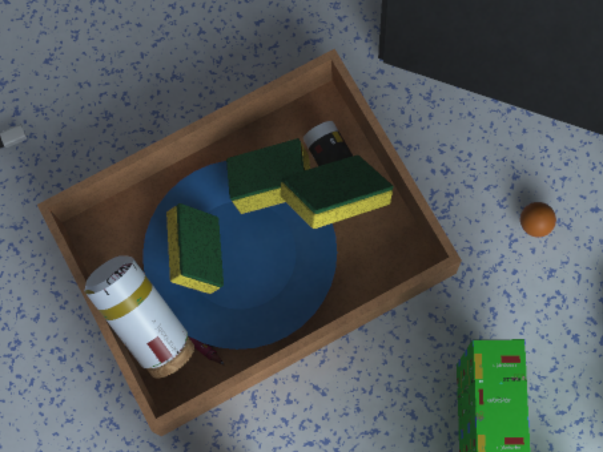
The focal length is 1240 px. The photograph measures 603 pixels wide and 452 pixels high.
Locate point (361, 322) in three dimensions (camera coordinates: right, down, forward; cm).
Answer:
(7.0, 11.3, 146.0)

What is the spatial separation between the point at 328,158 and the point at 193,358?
287 mm

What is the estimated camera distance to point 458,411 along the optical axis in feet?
4.759

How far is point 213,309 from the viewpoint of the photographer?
149.0 cm

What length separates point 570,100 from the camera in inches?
57.72

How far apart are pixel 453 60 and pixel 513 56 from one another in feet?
0.310

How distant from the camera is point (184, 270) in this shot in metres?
1.422

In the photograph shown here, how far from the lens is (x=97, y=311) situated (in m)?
1.427

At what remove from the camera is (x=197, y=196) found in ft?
4.984

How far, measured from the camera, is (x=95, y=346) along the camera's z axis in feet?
4.900

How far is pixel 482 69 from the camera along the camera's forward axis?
1473 millimetres

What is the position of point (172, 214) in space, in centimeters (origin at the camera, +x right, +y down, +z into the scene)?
(-15.2, -1.3, 146.7)
